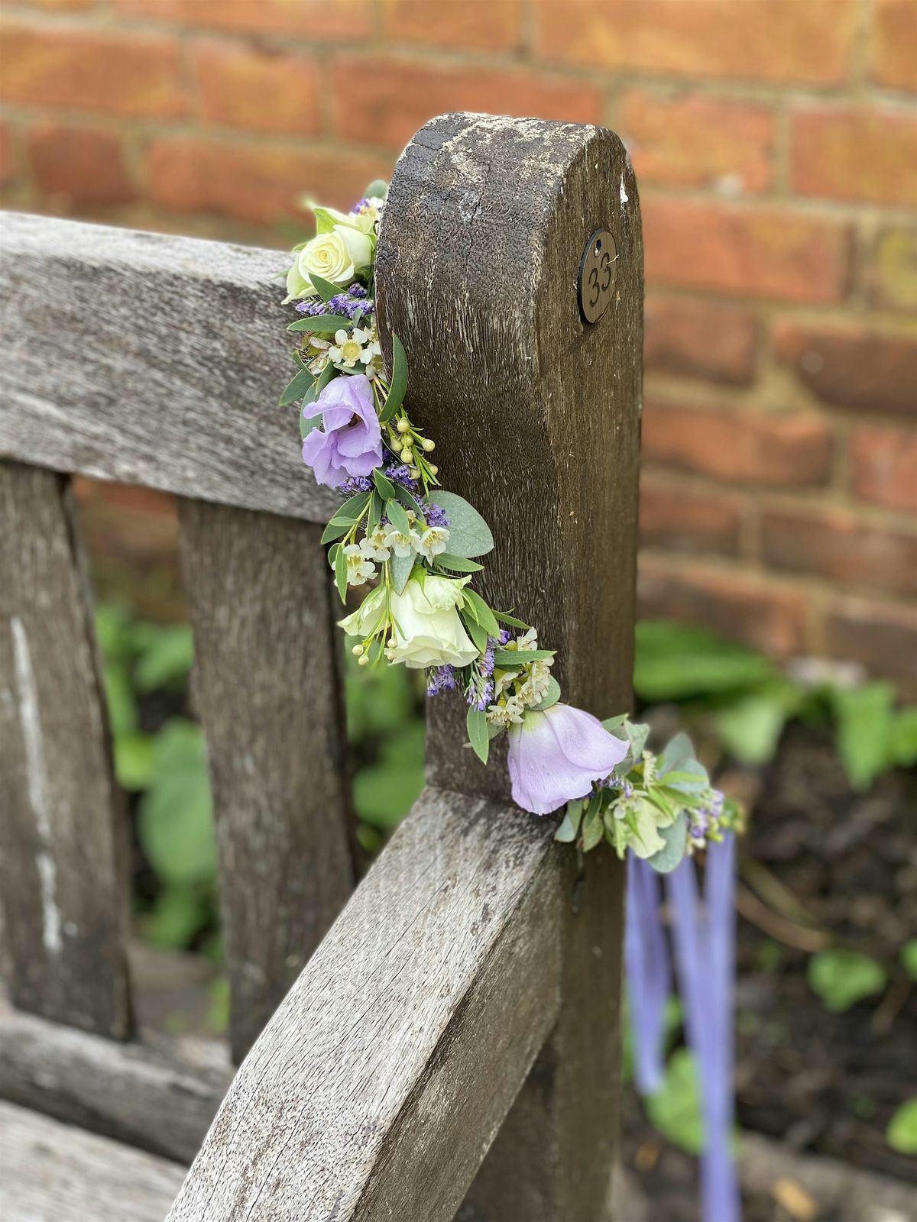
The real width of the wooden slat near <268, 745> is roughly 2 in.
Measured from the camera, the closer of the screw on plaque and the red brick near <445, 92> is the screw on plaque.
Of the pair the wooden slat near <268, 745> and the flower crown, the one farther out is the wooden slat.
